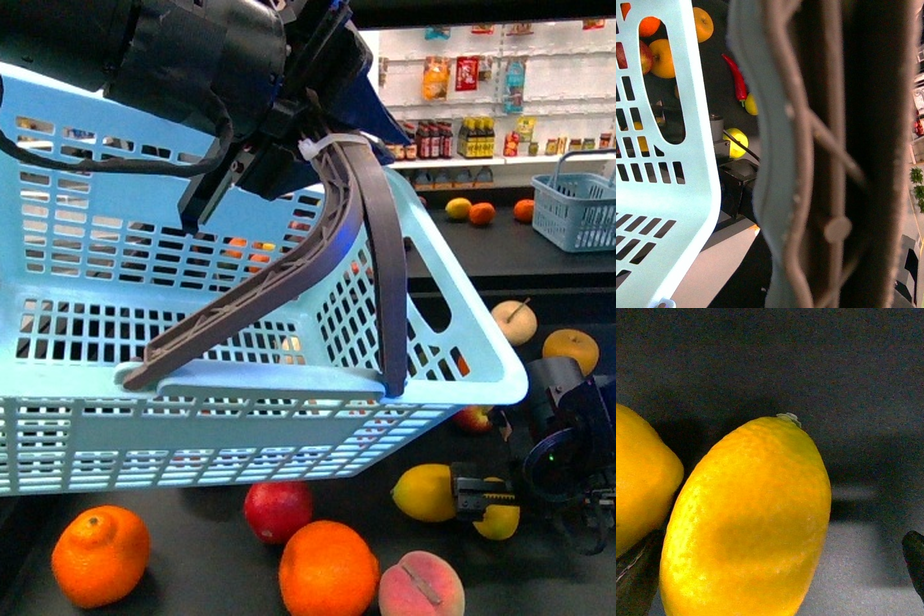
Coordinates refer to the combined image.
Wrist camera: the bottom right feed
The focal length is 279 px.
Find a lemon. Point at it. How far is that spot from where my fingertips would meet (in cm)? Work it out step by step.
Where the fingertips would meet: at (780, 541), depth ≈ 10.0 cm
Lemon: at (745, 531), depth ≈ 7.4 cm
Forward = object depth − fingertip depth = 7.4 − 10.0 = -2.6 cm
Right of the fingertips ≈ -1.1 cm
Down from the fingertips ≈ -0.9 cm
Straight-line distance = √(forward² + right² + down²) = √((-2.6)² + (-1.1)² + (-0.9)²) = 3.0 cm
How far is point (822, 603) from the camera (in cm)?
12.9
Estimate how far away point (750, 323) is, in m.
0.13
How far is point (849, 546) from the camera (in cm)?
12.7
